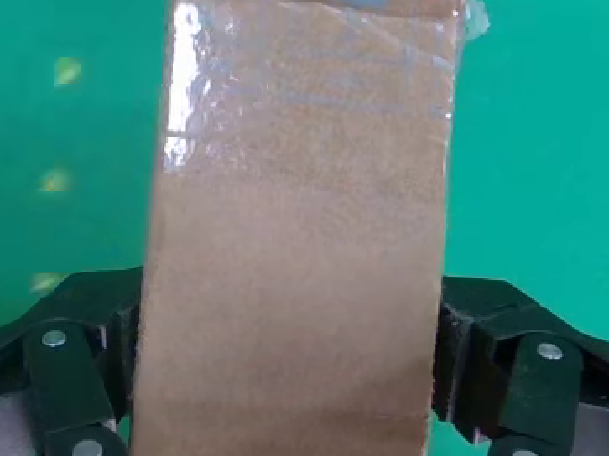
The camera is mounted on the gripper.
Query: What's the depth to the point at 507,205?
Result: around 42.9 centimeters
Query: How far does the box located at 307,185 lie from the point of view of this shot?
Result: around 12.5 centimeters
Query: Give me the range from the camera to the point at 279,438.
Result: around 12.5 centimeters
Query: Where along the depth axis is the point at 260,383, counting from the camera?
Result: around 12.5 centimeters
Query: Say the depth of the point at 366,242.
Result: around 12.7 centimeters
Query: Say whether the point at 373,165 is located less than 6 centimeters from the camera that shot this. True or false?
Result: false
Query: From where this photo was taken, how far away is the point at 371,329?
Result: around 12.7 centimeters
